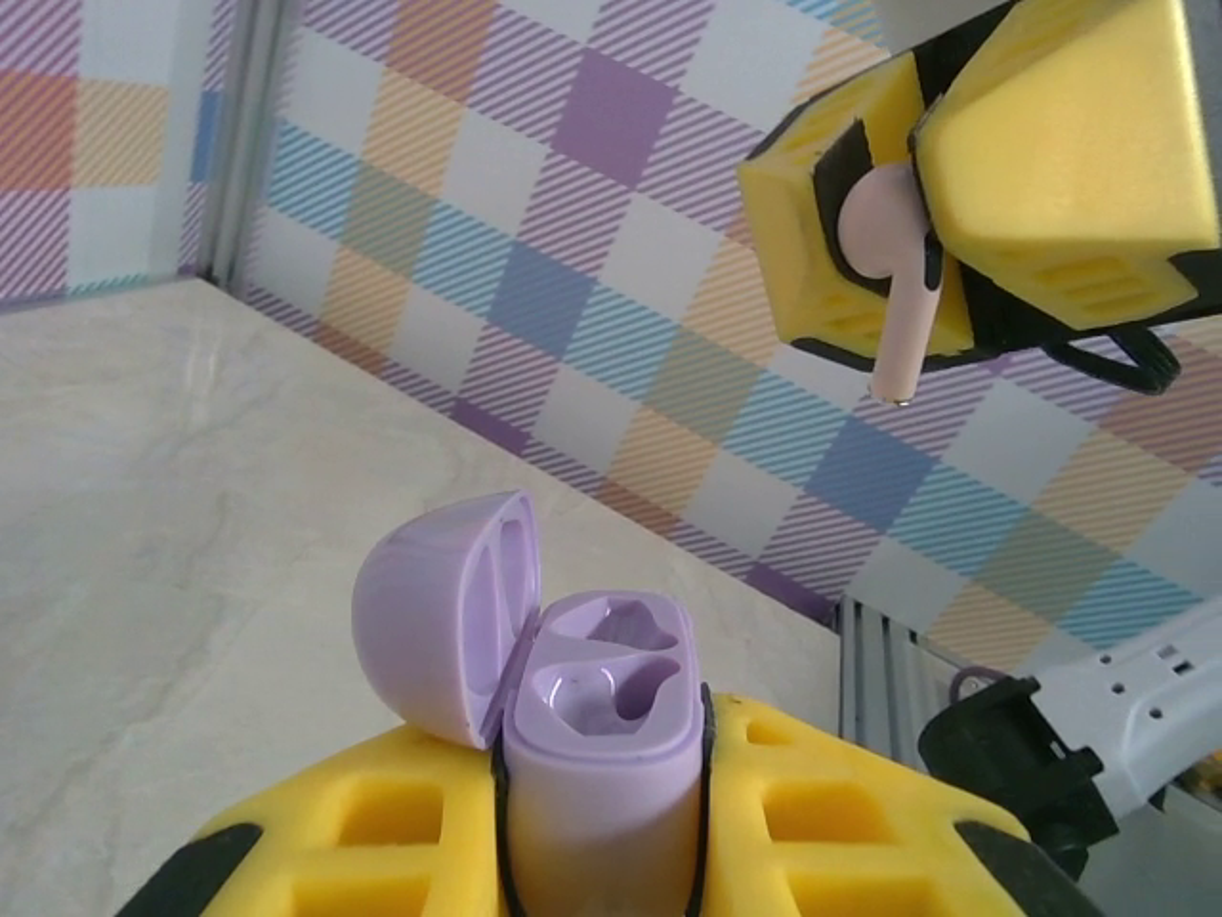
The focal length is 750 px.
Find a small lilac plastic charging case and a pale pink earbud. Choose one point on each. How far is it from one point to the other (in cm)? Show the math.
Small lilac plastic charging case: pixel (587, 682), depth: about 8.3 cm
Pale pink earbud: pixel (884, 228), depth: about 9.9 cm
Gap in the image plane: about 6.8 cm
Depth gap = 9.9 - 8.3 = 1.6 cm
Straight-line distance = sqrt(gap in the image plane^2 + depth gap^2) = sqrt(6.8^2 + 1.6^2) = 7.0 cm
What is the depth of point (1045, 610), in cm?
68.7
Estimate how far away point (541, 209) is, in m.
0.695
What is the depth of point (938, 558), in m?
0.699
